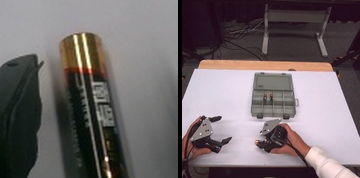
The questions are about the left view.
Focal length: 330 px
Measured from the camera, the battery at (96, 113) is 96 mm away.
The 3D distance between the spot at (140, 54) and the battery at (96, 113) comes to 33 mm.
In this image, the depth of the spot at (172, 55) is roughly 117 mm.
Measured in 3D, the distance from the spot at (60, 177) to the spot at (172, 55) is 56 mm.
